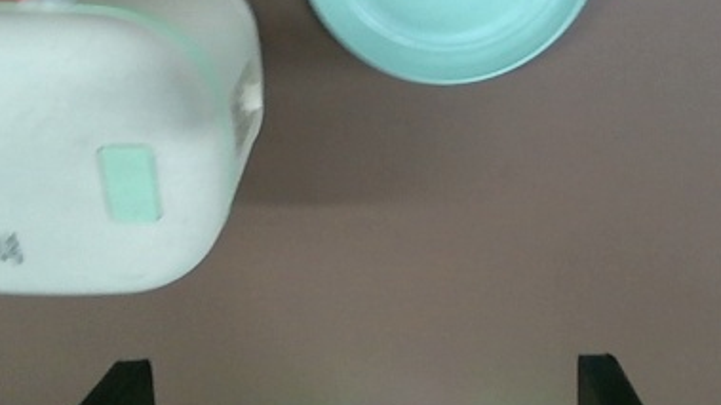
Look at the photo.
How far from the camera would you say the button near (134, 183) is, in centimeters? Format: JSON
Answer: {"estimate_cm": 36.8}
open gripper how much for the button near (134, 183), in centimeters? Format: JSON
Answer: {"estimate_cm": 2.8}
